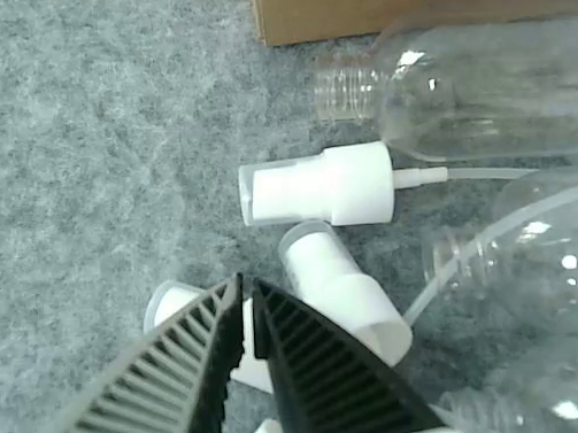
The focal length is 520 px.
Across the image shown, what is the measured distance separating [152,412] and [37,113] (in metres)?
0.138

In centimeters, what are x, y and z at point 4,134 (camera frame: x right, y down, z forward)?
(-10.1, -2.9, 18.8)

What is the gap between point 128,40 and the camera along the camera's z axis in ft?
0.628

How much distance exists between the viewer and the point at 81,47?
0.193m

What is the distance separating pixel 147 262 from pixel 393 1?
0.115 m

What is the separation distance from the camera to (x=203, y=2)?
0.192 metres

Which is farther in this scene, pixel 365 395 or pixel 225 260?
pixel 225 260

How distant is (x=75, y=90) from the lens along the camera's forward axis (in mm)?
189

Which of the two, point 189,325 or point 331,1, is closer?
point 189,325

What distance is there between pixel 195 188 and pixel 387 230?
0.218 feet

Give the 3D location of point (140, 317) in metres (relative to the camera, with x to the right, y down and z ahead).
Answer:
(-0.048, 0.033, 0.170)

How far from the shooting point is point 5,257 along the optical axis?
17.8cm

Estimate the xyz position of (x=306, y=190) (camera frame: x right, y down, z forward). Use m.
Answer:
(0.005, -0.007, 0.142)

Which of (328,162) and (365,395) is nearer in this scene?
(365,395)

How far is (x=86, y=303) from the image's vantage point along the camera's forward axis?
172 mm

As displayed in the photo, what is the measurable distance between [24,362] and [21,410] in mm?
15

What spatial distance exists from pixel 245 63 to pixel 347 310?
0.330 ft

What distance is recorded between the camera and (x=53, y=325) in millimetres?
171

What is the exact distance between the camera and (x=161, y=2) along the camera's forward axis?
0.636 feet

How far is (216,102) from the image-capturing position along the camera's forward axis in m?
0.184
